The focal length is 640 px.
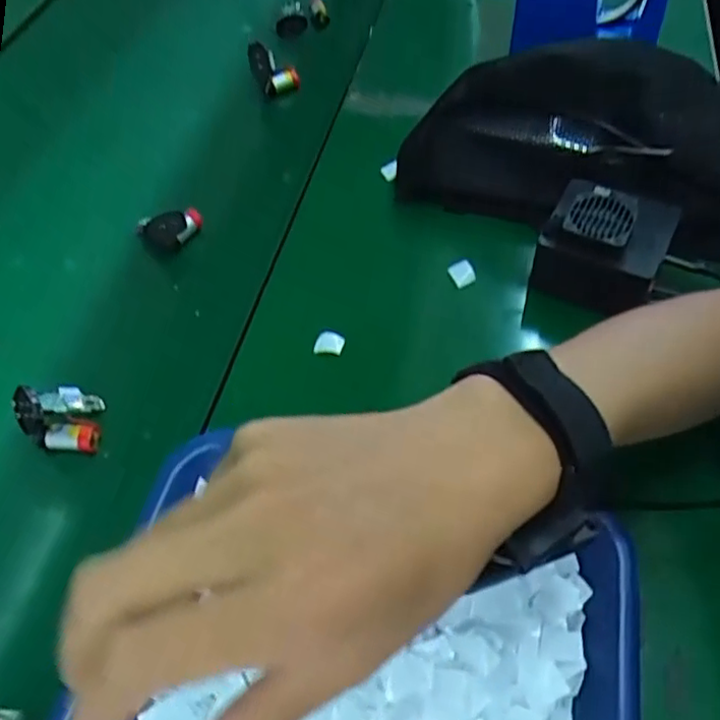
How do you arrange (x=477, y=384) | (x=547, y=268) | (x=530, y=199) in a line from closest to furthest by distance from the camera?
(x=477, y=384)
(x=547, y=268)
(x=530, y=199)

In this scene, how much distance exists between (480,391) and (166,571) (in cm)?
12.0

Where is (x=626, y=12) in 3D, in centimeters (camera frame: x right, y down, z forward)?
(26.8, -34.9, 64.6)

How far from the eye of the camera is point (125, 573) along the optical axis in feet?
0.561

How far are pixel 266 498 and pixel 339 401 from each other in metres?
0.482

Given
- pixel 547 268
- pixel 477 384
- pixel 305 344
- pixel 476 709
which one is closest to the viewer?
pixel 477 384

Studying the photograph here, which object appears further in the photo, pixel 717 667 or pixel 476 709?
pixel 717 667

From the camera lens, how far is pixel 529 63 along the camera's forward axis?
48.7cm

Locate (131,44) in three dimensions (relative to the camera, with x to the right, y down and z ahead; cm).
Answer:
(-24.9, -34.4, 70.0)

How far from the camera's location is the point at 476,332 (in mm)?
542

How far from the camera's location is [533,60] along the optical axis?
480 millimetres

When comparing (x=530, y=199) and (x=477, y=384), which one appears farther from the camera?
(x=530, y=199)

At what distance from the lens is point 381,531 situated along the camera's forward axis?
183mm

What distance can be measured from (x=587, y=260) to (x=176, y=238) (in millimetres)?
301

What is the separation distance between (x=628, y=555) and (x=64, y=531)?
0.656 metres

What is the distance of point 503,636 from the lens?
305 millimetres

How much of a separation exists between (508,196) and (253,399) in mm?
341

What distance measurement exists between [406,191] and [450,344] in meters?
0.136

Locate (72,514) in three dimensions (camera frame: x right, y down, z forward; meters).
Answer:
(-0.336, 0.180, 0.750)

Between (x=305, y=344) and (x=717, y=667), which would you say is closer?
(x=717, y=667)

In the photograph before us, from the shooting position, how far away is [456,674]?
0.959ft

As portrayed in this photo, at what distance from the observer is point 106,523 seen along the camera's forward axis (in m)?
0.757

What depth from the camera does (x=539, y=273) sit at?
0.440 metres
